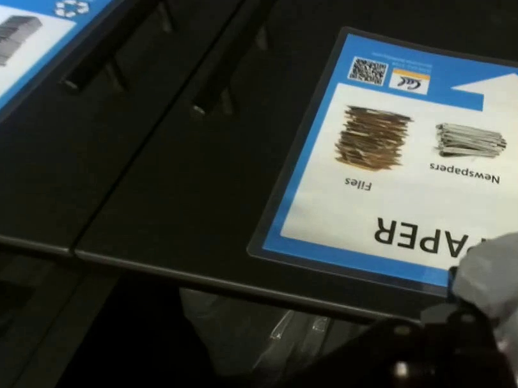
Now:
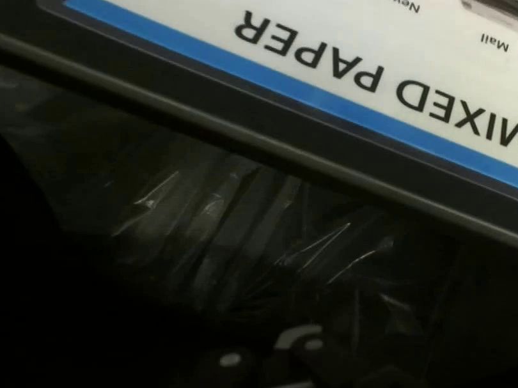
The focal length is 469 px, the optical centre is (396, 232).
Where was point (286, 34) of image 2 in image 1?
[410, 229]
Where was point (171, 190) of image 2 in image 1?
[289, 320]
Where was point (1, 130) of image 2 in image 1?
[191, 318]
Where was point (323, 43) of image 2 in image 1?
[437, 229]
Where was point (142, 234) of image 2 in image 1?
[272, 361]
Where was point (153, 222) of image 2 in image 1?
[279, 350]
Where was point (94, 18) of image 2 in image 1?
[282, 252]
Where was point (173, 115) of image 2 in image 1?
[347, 314]
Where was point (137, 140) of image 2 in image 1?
hidden
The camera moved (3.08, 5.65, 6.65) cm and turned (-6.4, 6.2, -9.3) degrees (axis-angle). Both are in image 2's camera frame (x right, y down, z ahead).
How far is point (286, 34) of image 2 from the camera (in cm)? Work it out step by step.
In image 1: (410, 229)
Lens distortion: small
Without the rotation = (410, 229) rotated by (6.4, -6.2, 9.3) degrees = (364, 175)
Disparity in y = 175 − 34 = 141 px
Pixels from centre = 175 − 232 = -57 px
Depth = (focal length × move down − pixels from centre × move ahead) / disparity = (469 × 5.65 − (-57) × 6.65) / 141 = (2649.85 − (-379.05)) / 141 = 3028.9 / 141 = 21.5 cm
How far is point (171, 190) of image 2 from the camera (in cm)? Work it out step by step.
In image 1: (289, 320)
Lens distortion: small
Without the rotation = (289, 320) rotated by (6.4, -6.2, 9.3) degrees = (227, 246)
Disparity in x = 227 − 171 = 56 px
Pixels from centre = 227 − 396 = -169 px
Depth = (focal length × move right − pixels from centre × move ahead) / disparity = (469 × 3.08 − (-169) × 6.65) / 56 = (1444.52 − (-1123.85)) / 56 = 2568.37 / 56 = 45.9 cm
